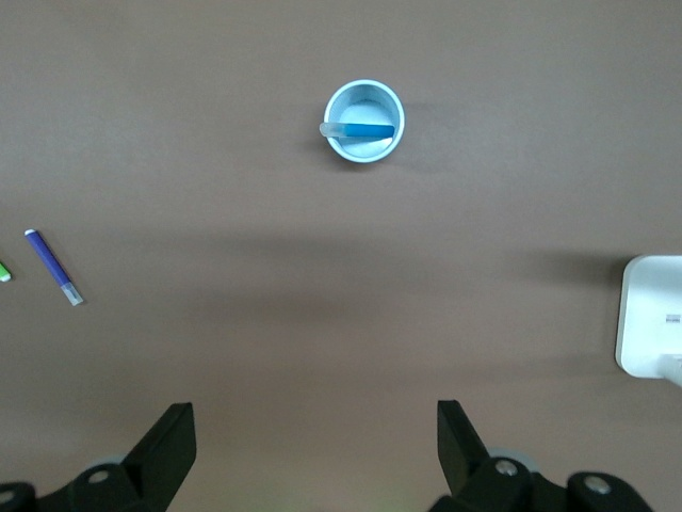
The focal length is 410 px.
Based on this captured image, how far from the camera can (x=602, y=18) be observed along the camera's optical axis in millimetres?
501

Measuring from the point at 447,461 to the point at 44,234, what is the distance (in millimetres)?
702

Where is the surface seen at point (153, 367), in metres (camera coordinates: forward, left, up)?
(0.648, 0.300, -0.173)

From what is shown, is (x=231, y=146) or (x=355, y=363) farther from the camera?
(x=355, y=363)

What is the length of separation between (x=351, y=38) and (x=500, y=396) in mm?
538

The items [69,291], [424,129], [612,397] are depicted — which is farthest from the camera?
[69,291]

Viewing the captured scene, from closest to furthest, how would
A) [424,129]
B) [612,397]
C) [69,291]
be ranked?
1. [424,129]
2. [612,397]
3. [69,291]

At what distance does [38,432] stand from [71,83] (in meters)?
0.57

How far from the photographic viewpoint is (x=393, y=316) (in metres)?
0.59

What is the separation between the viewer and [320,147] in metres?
0.56

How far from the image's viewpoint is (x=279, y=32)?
0.54 meters

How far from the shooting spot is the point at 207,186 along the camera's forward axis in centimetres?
58.7

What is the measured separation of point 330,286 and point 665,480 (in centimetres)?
56.2

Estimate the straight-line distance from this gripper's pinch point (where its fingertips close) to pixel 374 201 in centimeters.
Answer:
43.1

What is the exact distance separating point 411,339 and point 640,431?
35.4cm

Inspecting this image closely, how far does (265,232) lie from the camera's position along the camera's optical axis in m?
0.59

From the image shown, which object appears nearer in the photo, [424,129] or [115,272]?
[424,129]

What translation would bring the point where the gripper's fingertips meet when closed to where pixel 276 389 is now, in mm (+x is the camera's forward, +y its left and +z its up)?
(469, 92, -143)

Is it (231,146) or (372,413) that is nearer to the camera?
(231,146)

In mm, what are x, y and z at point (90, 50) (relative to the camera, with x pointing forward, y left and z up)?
(568, 353, 288)

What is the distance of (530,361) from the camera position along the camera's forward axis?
1.921ft

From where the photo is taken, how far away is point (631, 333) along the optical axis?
55.0 centimetres

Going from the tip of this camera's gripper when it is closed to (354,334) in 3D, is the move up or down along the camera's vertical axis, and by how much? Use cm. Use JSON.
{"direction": "down", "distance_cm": 5.2}

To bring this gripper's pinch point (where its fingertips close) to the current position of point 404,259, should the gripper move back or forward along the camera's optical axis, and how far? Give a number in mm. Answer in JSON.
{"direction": "forward", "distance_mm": 415}

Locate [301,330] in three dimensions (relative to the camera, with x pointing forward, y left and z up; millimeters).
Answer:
(612, 63, -107)

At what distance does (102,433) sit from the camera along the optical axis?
0.68m

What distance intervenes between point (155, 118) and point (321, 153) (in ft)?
0.79
